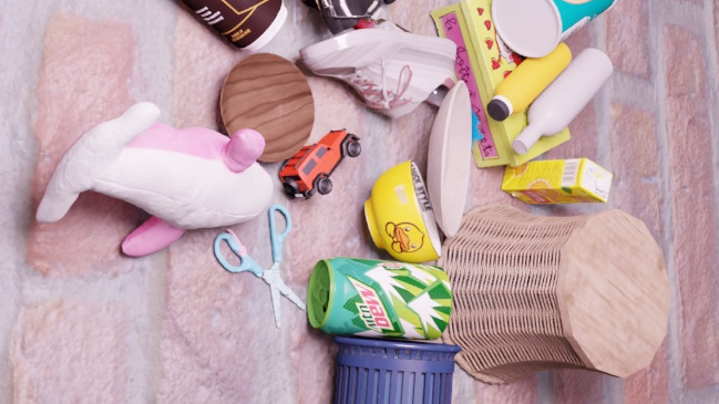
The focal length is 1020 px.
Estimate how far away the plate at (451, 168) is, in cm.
121.7
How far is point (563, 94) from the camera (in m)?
1.260
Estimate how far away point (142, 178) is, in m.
0.915
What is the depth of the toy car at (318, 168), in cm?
112.9
